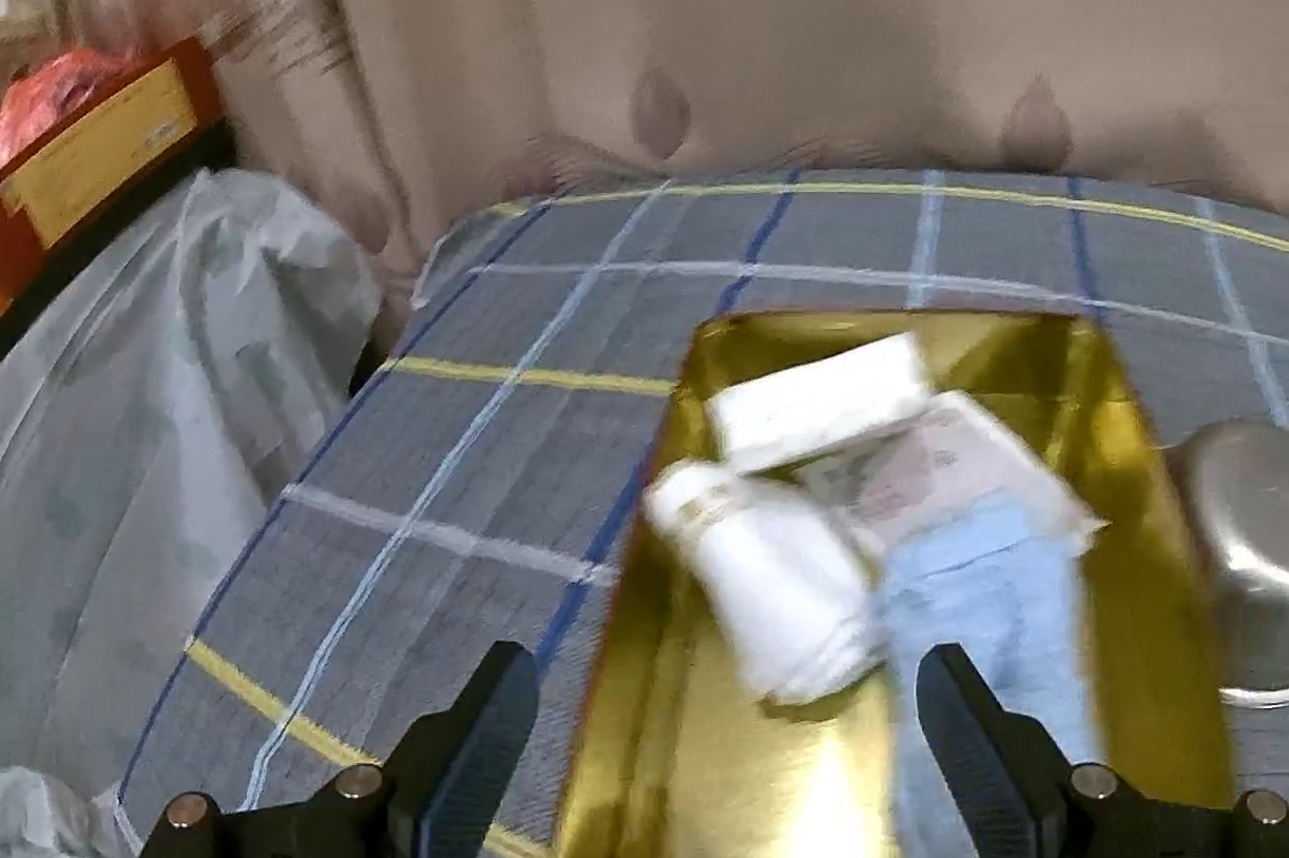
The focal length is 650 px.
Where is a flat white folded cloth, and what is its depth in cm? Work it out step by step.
Pixel: (821, 397)
Edges: (717, 440), (926, 373)
Size in pixels = √((926 - 717)² + (440 - 373)²) = 219 px
True size ≈ 7.0 cm
Depth = focal length · true size / size in pixels = 650 · 7.0 / 219 = 20.8 cm
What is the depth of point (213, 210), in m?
0.521
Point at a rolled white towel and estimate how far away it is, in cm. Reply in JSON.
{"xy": [780, 579], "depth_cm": 18.3}
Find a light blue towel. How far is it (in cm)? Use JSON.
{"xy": [991, 640], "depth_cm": 16.5}
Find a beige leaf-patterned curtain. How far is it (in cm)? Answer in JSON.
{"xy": [841, 10], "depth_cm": 34.6}
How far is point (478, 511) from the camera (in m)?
0.282
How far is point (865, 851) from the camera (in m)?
0.165
